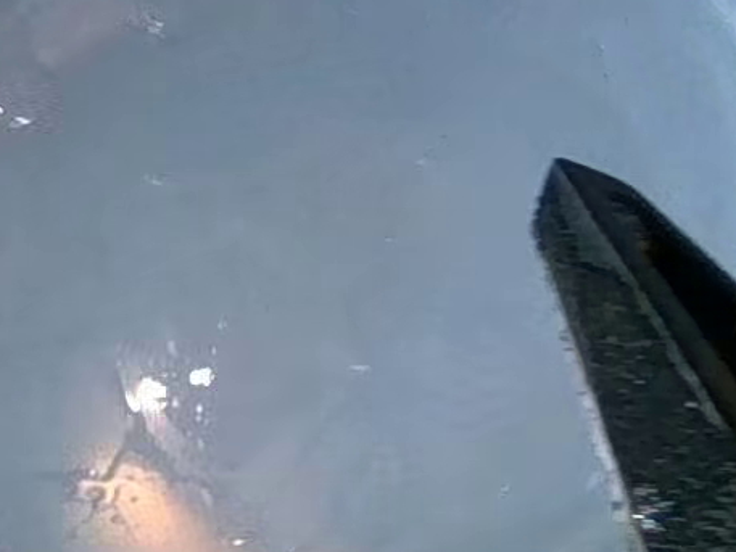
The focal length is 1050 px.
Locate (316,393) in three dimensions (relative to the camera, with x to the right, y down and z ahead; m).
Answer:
(-0.010, 0.020, 0.180)

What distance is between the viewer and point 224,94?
144 millimetres

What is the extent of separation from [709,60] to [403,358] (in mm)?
66

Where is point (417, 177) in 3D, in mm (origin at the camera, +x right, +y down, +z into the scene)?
(7, -15, 164)

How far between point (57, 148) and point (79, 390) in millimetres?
41

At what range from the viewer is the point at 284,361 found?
0.564 feet

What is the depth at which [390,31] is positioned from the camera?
0.491 ft

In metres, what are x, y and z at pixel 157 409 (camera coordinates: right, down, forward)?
(-0.034, 0.022, 0.166)

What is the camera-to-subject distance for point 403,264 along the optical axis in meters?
0.17

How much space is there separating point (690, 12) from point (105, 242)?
9.2cm

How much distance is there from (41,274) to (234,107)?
0.04m

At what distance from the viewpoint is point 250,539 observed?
0.621 ft

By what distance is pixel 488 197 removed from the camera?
0.17 meters

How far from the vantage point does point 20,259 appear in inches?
5.61

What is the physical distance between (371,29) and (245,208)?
0.101ft

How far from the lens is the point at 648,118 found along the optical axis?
173 mm

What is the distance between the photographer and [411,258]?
17.1 cm
